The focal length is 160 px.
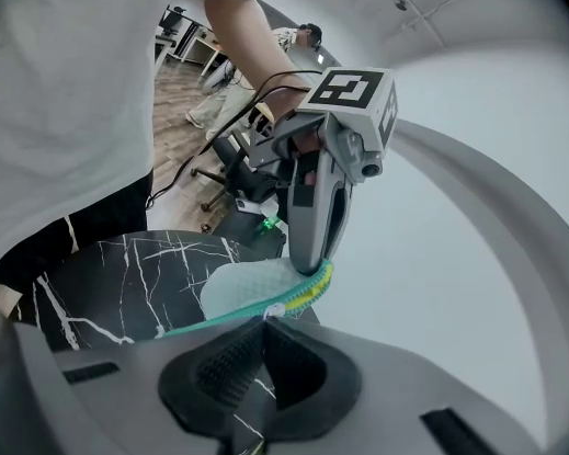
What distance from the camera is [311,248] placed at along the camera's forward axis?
0.426 ft

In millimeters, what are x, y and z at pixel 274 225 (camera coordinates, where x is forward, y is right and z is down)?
(1017, -60, -14)

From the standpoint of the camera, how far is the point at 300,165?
0.482 ft

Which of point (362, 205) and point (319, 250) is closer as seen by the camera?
point (319, 250)

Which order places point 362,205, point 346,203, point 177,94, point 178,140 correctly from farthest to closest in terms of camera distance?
point 177,94 > point 178,140 > point 362,205 > point 346,203

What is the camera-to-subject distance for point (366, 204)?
0.929 meters

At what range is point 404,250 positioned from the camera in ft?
1.950

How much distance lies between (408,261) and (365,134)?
0.625m

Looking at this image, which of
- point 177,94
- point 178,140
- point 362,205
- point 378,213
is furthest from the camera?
point 177,94

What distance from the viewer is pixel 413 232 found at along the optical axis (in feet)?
1.989

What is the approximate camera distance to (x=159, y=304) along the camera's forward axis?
22.2cm

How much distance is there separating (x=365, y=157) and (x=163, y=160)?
1533mm

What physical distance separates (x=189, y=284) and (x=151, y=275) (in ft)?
0.241

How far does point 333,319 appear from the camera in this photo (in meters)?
0.611

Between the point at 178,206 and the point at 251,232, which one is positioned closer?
the point at 251,232

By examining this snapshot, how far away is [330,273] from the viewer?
0.462ft

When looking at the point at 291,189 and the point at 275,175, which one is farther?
the point at 275,175

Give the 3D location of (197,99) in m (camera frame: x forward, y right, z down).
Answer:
(2.025, -1.289, -2.035)

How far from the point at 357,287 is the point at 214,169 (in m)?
1.588

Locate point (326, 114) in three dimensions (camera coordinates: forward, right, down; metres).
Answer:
(0.114, 0.033, -0.086)

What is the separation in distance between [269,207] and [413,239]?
109.4cm

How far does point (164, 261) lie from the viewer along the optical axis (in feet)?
0.871

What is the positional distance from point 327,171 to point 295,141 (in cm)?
5.2
